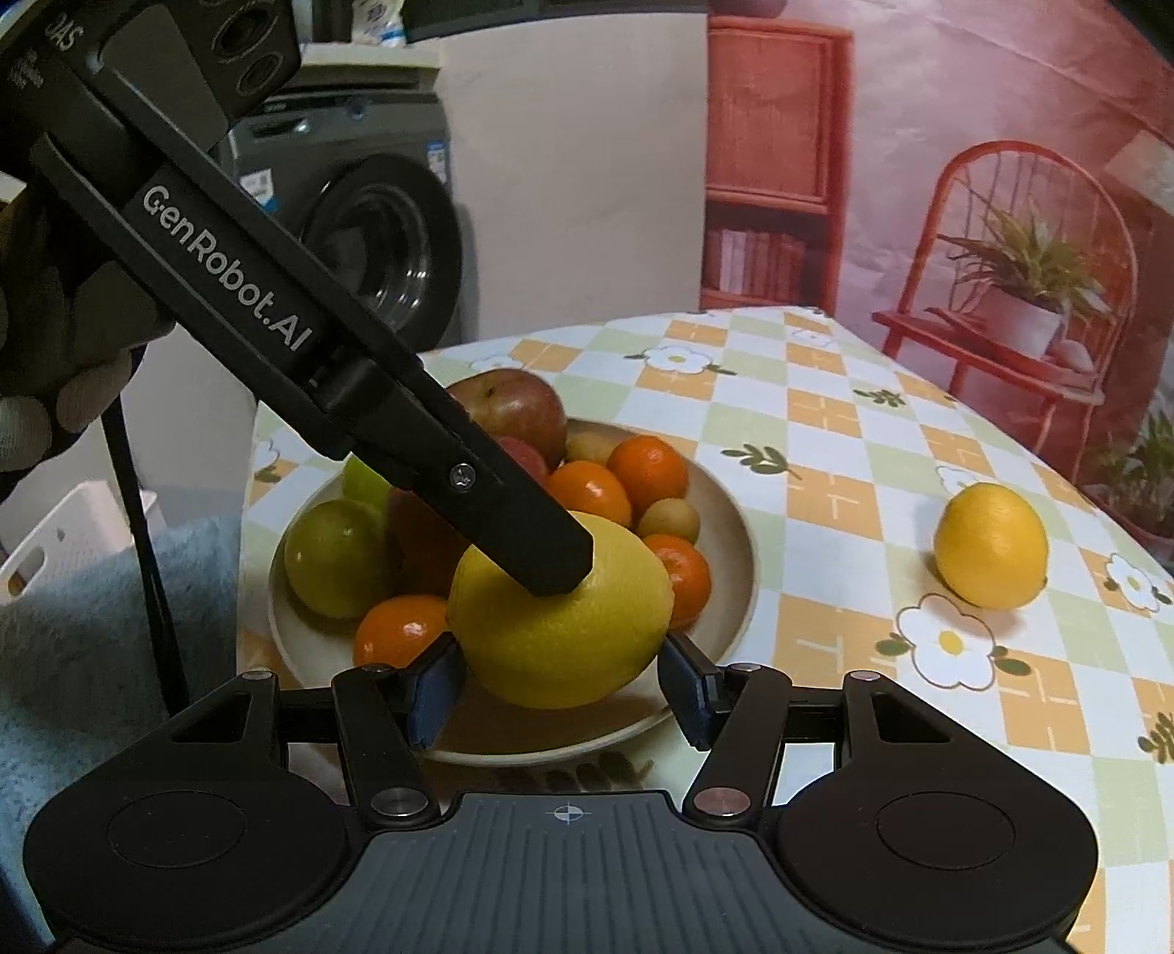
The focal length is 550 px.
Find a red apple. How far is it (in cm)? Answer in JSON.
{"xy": [507, 402], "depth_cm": 23.5}
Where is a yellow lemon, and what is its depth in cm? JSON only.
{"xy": [577, 647], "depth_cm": 11.8}
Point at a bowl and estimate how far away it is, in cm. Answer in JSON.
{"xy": [495, 733], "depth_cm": 16.8}
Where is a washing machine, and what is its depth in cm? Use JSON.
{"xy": [348, 164], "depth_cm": 80.0}
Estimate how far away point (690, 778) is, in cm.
15.8
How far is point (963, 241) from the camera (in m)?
0.553
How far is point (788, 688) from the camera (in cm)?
8.7
